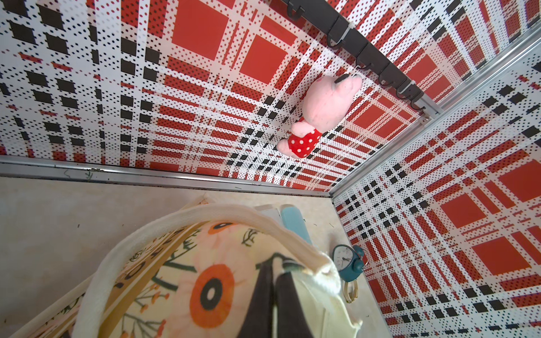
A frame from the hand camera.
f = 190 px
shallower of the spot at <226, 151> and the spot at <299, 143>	the spot at <299, 143>
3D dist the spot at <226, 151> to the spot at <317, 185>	43.0cm
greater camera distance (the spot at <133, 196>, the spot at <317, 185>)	the spot at <317, 185>
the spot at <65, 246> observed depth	32.4cm
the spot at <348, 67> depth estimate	41.1cm
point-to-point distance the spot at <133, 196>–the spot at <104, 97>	19.7cm
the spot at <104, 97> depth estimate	34.1cm
